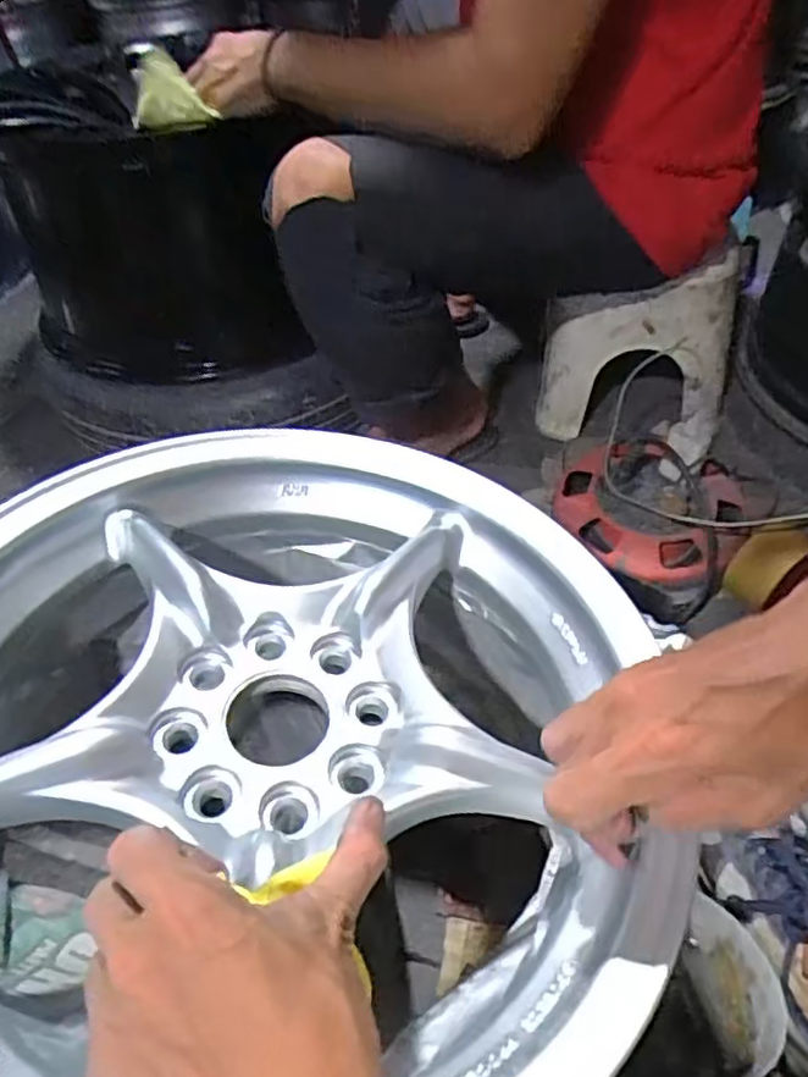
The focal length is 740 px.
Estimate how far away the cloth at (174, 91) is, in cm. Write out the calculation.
Edge pixels: (134, 115), (220, 115)
Physical size ≈ 8.2 cm
Apparent size = 220 - 134 = 86 px
Distance = focal length * physical size / apparent size = 740 * 8.2 / 86 = 70.6 cm
